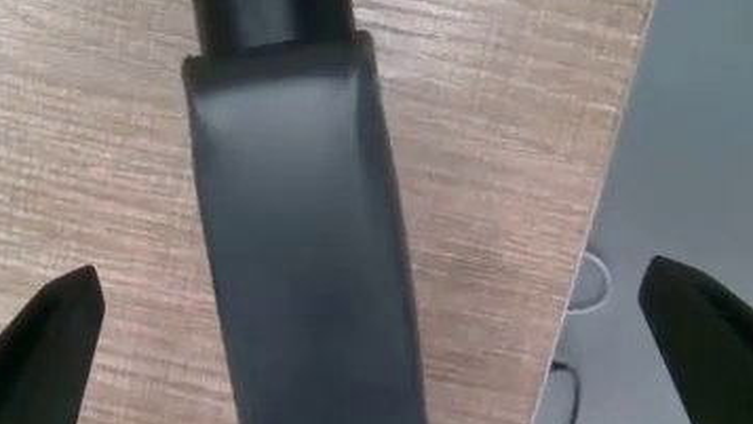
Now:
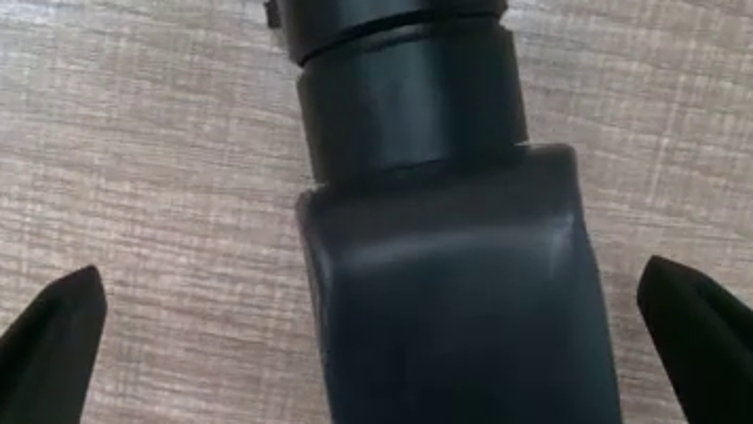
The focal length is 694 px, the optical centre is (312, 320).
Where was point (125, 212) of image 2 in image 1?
[61, 113]
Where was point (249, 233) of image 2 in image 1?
[161, 135]
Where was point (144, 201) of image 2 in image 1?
[77, 104]
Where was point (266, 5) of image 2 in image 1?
out of view
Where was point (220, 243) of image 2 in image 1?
[138, 145]
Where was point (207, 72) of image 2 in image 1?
[131, 3]
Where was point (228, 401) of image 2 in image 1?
[142, 274]
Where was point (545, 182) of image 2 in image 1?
[348, 48]
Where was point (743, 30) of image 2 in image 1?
out of view
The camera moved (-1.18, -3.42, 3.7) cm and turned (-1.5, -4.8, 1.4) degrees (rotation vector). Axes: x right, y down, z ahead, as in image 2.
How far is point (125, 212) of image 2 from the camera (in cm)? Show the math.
In image 1: (61, 113)
Lens distortion: small
With the camera's turn undone = (61, 113) rotated by (1.5, 4.8, -1.4) degrees = (118, 104)
Parallax in y = 104 - 212 = -108 px
Pixels from centre = 104 - 320 = -216 px
Depth = (focal length * move down - pixels from centre * move ahead) / parallax = (694 * (-3.42) - (-216) * 3.7) / (-108) = (-2373.48 - (-799.2)) / (-108) = -1574.28 / (-108) = 14.6 cm
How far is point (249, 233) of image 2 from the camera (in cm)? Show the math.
In image 1: (161, 135)
Lens distortion: small
With the camera's turn undone = (161, 135) rotated by (1.5, 4.8, -1.4) degrees = (215, 121)
Parallax in y = 121 - 233 = -112 px
Pixels from centre = 121 - 320 = -199 px
Depth = (focal length * move down - pixels from centre * move ahead) / parallax = (694 * (-3.42) - (-199) * 3.7) / (-112) = (-2373.48 - (-736.3)) / (-112) = -1637.18 / (-112) = 14.6 cm
